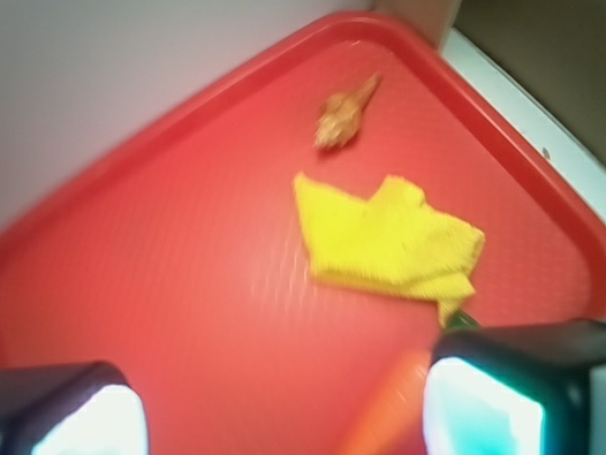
What distance is there between the spot at pixel (283, 78) and the spot at pixel (217, 409)?
A: 432 mm B: 250 mm
B
Going by depth from the camera, is the spot at pixel (283, 78) the nearer one relative to the spot at pixel (217, 409)?
A: Yes B: No
B
From this vantage point, how far off is the spot at pixel (233, 372)?
A: 131 mm B: 69 mm C: 246 mm
C
Is the spot at pixel (553, 251) less than 200 mm away from where the picture was taken?
A: Yes B: No
B
Guess how far the spot at pixel (419, 453) is from the lens.
A: 62 mm B: 220 mm C: 117 mm
B
